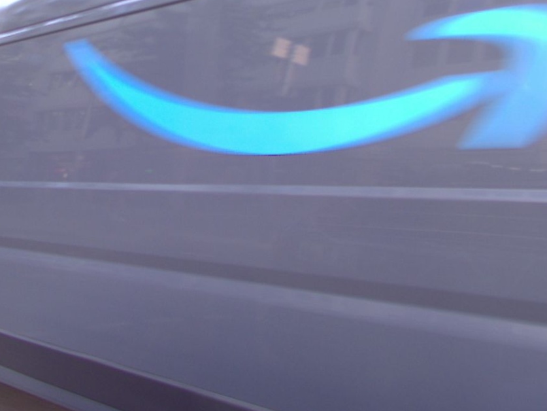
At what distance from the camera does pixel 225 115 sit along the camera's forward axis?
2.20 m

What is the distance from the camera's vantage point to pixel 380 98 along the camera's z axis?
6.13 feet

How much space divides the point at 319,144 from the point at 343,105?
0.46ft

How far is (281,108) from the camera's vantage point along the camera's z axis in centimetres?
208

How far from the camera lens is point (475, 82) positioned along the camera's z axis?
5.56 feet

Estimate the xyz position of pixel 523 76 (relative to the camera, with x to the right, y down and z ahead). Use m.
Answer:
(0.58, -0.30, 1.65)

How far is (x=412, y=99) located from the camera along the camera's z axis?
181cm

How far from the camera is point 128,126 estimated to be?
2513 millimetres

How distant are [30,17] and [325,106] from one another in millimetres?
1640

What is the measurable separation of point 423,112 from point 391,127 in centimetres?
10

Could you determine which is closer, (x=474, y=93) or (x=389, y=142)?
(x=474, y=93)

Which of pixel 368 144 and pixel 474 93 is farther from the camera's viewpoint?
pixel 368 144

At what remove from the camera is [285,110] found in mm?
2073

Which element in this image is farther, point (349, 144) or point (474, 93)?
point (349, 144)

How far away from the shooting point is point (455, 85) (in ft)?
5.60

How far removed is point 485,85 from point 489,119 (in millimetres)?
81

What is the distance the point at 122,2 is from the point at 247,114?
0.80 m

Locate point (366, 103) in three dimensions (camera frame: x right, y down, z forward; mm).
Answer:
(257, -279, 1896)

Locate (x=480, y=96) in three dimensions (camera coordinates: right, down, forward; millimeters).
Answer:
(497, -265, 1704)

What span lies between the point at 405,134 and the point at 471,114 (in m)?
0.18

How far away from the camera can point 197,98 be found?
2249 mm
